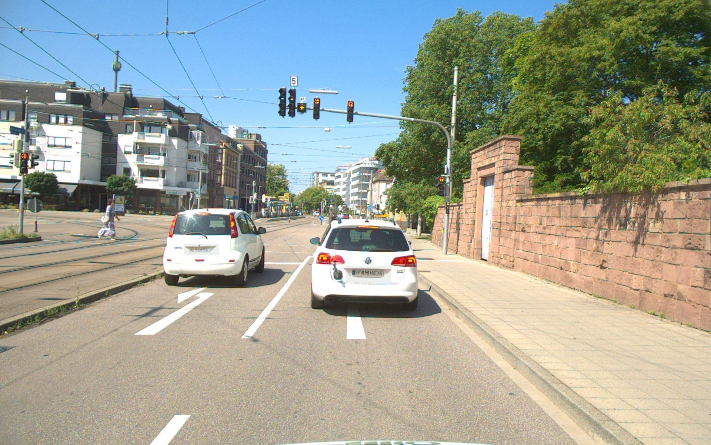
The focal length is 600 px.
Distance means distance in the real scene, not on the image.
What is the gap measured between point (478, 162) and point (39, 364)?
18147 millimetres

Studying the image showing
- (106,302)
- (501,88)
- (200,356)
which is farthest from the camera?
(501,88)

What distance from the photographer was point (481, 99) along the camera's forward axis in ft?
118

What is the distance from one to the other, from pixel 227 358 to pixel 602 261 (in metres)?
7.66

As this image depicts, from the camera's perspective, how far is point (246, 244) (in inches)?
493

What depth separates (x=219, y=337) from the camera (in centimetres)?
747

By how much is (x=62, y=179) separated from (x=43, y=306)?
71070 millimetres

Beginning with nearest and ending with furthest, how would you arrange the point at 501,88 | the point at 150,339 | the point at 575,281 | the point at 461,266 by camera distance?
the point at 150,339 → the point at 575,281 → the point at 461,266 → the point at 501,88

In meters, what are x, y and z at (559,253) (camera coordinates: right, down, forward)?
(4.50, 0.76, 13.60)

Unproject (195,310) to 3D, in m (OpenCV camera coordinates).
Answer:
(-2.59, 1.37, 9.33)

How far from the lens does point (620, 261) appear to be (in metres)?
10.6

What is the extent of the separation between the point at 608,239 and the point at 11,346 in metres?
9.64

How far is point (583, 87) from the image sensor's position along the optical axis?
78.5ft

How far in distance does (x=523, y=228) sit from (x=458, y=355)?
10.2m

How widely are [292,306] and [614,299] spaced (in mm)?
5729

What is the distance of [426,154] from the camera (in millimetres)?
38198

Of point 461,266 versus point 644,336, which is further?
point 461,266

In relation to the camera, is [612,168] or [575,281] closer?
[612,168]

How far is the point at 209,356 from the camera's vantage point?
651cm

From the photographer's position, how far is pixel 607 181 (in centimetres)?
962

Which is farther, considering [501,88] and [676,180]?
[501,88]

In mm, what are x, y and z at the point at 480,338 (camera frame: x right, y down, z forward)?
(1538, 1465, 7728)

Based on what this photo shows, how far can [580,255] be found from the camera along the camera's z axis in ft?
40.5
